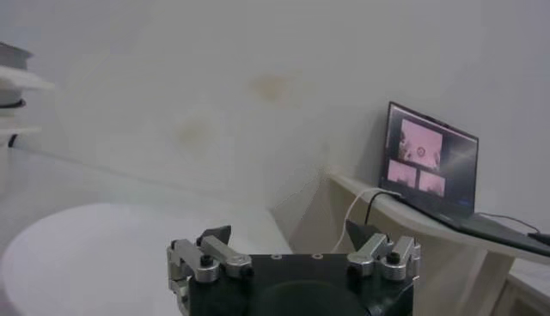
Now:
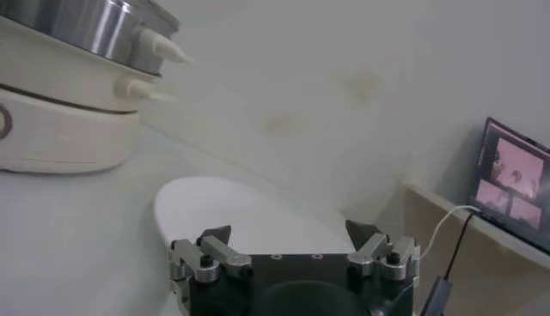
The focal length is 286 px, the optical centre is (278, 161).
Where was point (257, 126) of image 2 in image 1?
[168, 140]
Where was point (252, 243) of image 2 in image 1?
[142, 267]
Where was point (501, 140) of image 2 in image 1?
[404, 121]
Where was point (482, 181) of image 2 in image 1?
[391, 161]
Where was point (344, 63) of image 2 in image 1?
[246, 66]
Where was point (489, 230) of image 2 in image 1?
[387, 209]
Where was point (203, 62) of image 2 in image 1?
[96, 81]
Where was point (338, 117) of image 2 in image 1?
[249, 119]
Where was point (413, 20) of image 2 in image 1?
[306, 18]
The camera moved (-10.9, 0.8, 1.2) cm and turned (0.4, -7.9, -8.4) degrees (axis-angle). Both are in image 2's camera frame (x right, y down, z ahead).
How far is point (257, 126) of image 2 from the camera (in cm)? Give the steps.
Same point in image 1: (168, 140)
Lens distortion: small
With the camera's turn undone = (168, 140) rotated by (-0.4, 7.9, 8.4) degrees = (215, 130)
Shift in x = 215 - 257 = -42 px
Pixels from centre = 215 - 278 = -63 px
Depth = (focal length · move right - pixels from centre · move ahead) / shift = (286 · (-10.9) - (-63) · 1.2) / (-42) = (-3117.4 - (-75.6)) / (-42) = -3041.8 / (-42) = 72.4 cm
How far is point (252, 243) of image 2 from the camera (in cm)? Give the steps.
Same point in image 1: (142, 267)
Lens distortion: small
With the camera's turn undone = (142, 267) rotated by (-0.4, 7.9, 8.4) degrees = (174, 246)
Shift in x = 174 - 252 = -78 px
Pixels from centre = 174 - 278 = -104 px
Depth = (focal length · move right - pixels from centre · move ahead) / shift = (286 · (-10.9) - (-104) · 1.2) / (-78) = (-3117.4 - (-124.8)) / (-78) = -2992.6 / (-78) = 38.4 cm
